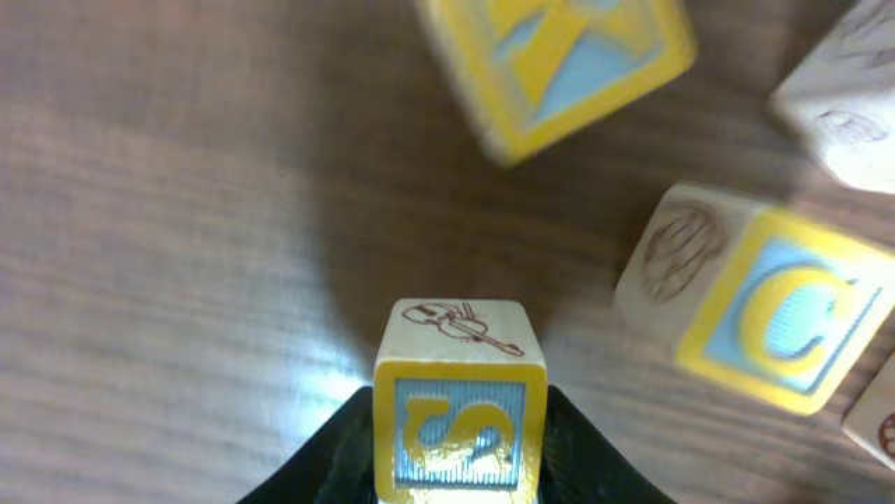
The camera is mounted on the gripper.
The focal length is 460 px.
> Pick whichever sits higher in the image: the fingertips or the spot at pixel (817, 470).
the fingertips
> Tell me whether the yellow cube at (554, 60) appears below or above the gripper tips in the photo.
above
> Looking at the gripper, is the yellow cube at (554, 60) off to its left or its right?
right
